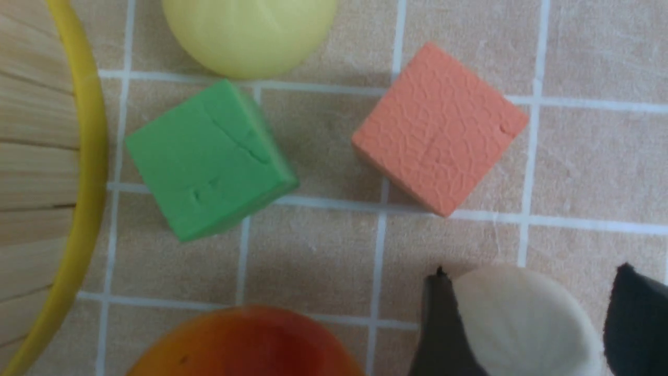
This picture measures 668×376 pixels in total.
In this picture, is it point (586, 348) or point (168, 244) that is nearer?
point (586, 348)

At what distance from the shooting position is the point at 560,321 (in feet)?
0.44

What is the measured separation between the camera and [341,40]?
17.5 centimetres

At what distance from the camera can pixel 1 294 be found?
14.8cm

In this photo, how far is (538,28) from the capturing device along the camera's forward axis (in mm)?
169

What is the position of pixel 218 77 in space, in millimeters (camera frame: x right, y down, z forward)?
(-47, -45, 177)

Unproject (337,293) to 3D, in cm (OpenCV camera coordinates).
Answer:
(-0.3, 3.6, 17.6)

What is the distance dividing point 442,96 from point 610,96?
0.07 metres

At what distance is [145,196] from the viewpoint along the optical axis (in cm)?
18.3

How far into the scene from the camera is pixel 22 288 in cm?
15.8

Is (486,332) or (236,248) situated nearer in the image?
(486,332)

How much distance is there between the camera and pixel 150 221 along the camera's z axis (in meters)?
0.18

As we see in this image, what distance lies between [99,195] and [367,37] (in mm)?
117

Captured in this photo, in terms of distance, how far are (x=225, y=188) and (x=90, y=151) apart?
0.220 ft

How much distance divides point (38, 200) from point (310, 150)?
3.57 inches

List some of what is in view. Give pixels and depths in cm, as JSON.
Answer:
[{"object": "bun", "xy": [516, 324], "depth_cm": 13.3}]

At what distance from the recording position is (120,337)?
0.18 m
